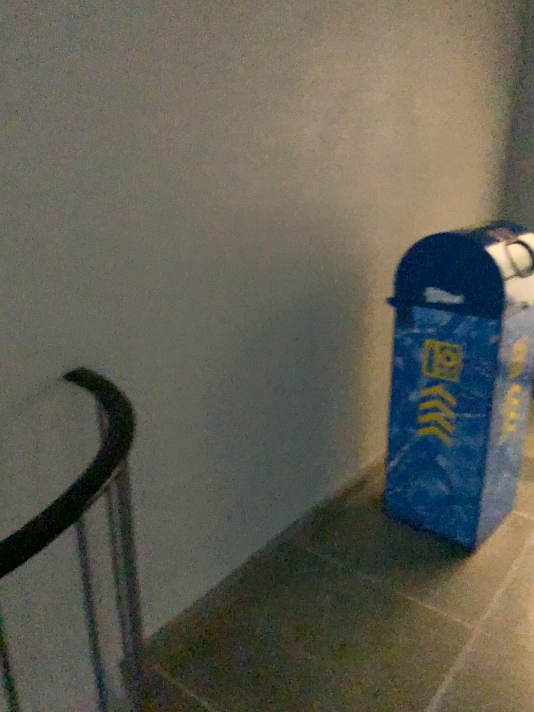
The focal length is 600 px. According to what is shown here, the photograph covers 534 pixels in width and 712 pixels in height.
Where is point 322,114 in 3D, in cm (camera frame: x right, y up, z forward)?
(17, 70, 179)

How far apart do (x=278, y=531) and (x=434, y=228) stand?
1423 millimetres

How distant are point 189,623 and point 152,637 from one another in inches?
4.8

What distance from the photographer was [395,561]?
2.05 metres

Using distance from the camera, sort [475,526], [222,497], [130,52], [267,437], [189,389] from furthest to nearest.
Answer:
[475,526], [267,437], [222,497], [189,389], [130,52]

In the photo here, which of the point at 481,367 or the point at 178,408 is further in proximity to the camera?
the point at 481,367

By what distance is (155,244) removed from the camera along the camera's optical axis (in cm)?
139

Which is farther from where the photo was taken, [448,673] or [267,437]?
[267,437]

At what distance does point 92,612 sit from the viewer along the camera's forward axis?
1460 millimetres

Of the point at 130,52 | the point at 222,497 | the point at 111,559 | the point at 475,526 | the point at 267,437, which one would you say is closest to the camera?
the point at 130,52

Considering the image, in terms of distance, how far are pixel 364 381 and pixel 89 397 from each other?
1.29 meters

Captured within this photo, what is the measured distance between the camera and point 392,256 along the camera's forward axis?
7.66ft

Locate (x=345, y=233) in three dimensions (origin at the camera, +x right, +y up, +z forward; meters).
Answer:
(0.27, 0.39, 2.03)

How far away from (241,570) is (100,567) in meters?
0.63

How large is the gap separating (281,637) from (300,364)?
2.71 ft

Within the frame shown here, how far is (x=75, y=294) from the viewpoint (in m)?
1.25

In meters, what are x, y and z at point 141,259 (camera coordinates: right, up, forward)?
(-0.28, 0.20, 1.37)

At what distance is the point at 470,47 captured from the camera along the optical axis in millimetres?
2484

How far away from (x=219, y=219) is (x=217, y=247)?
0.07m

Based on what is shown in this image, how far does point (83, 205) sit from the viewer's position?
48.3 inches

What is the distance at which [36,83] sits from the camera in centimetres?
110

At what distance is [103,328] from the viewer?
4.35 feet

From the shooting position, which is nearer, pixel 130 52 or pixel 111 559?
pixel 130 52
